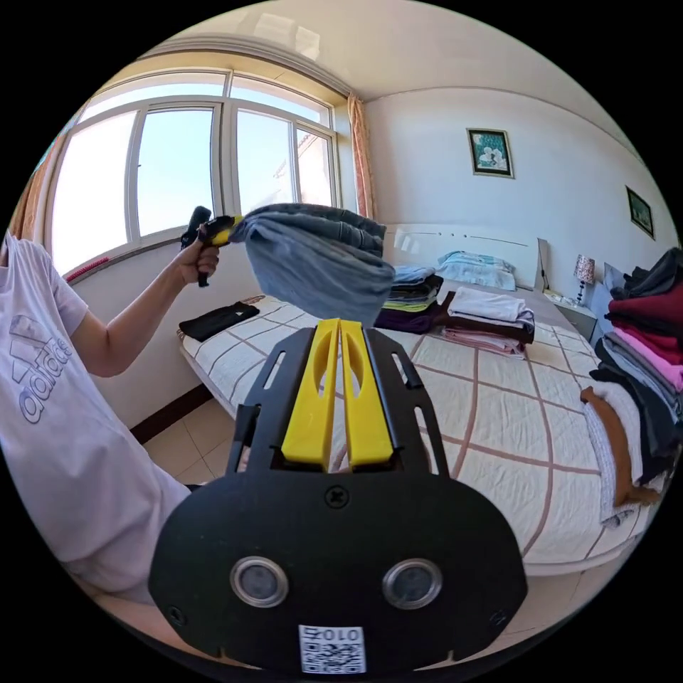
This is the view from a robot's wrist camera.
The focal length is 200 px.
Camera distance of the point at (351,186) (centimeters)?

Maybe 199.0 cm.

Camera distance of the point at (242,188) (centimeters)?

Maybe 123.0 cm.

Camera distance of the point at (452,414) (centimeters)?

Maybe 37.1 cm.

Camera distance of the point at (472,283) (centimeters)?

Maybe 152.1 cm.

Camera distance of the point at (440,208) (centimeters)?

Maybe 179.8 cm.

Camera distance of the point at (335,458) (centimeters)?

Maybe 34.2 cm.

